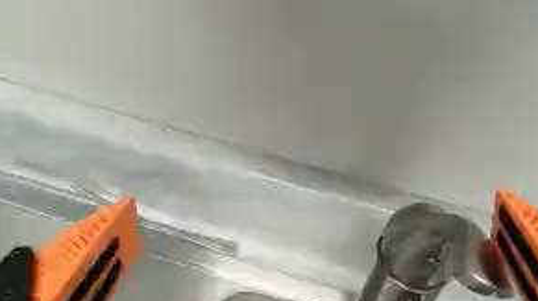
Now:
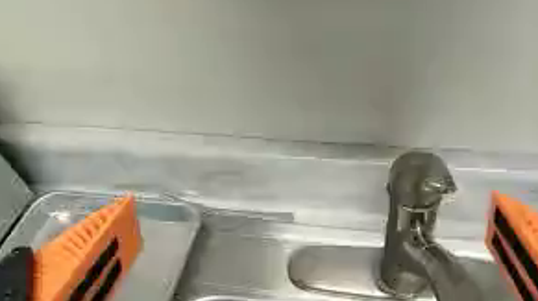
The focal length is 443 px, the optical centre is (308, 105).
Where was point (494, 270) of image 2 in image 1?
out of view
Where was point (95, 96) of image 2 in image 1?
[9, 39]
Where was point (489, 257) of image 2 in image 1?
out of view
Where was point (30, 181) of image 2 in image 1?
out of view
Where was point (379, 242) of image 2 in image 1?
out of view
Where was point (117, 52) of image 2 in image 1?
out of view
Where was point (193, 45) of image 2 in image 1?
out of view
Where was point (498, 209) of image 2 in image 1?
on the gripper
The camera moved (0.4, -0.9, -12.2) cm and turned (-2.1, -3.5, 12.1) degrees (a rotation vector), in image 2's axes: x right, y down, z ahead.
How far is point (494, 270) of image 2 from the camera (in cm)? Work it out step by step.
Same point in image 1: out of view, so can't triangulate
Estimated depth: about 49.0 cm
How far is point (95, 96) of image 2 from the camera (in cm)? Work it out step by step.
Same point in image 1: (9, 39)
Lens distortion: small
Corrected for the turn = (9, 39) rotated by (2.1, 3.5, -12.1) degrees = (37, 85)
Shift in x = 37 - 95 = -58 px
Pixels from centre = 37 - 308 = -271 px
Depth = (focal length * move right - pixels from centre * move ahead) / shift = (443 * 0.4 - (-271) * (-12.2)) / (-58) = (177.2 - 3306.2) / (-58) = -3129 / (-58) = 53.9 cm
